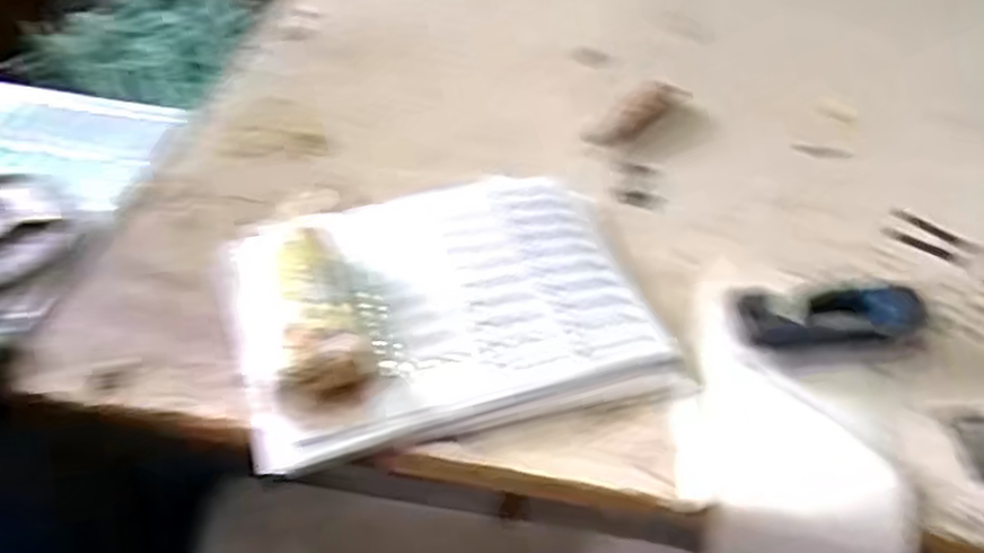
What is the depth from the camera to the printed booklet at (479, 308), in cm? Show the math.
Edges: (251, 445), (676, 345)
Physical size across the view ≈ 29.3 cm
Size in pixels = sqrt((676 - 251)^2 + (445 - 345)^2) = 437 px
Focal length ≈ 820 px
Distance = focal length * physical size / size in pixels = 820 * 29.3 / 437 = 55.0 cm
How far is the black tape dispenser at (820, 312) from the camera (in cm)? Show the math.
Edges: (740, 322), (927, 312)
Physical size across the view ≈ 12.5 cm
Size in pixels = sqrt((927 - 740)^2 + (322 - 312)^2) = 187 px
Distance = focal length * physical size / size in pixels = 820 * 12.5 / 187 = 54.8 cm
